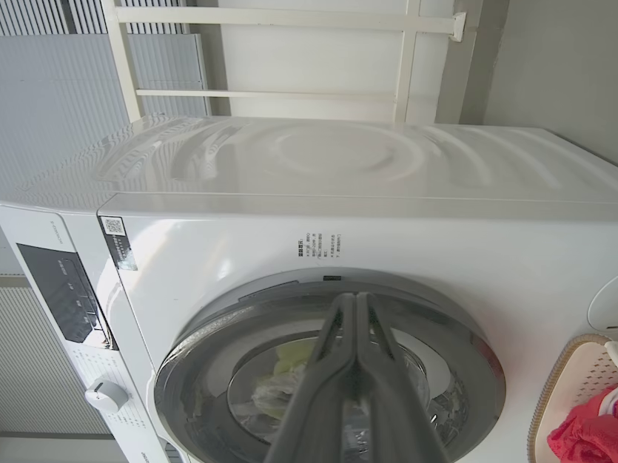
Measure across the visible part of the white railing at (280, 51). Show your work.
Physical size ~ 71.9 cm
Edge pixels: (112, 51), (414, 51)
Size in pixels = 414 - 112 = 302 px
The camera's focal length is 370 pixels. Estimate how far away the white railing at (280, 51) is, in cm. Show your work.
Distance from the camera = focal length * physical size / size in pixels = 370 * 71.9 / 302 = 88.1 cm
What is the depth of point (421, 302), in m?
0.376
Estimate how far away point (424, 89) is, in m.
0.990
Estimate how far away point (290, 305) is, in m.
0.361
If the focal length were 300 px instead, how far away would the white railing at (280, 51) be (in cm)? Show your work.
Distance from the camera = focal length * physical size / size in pixels = 300 * 71.9 / 302 = 71.4 cm
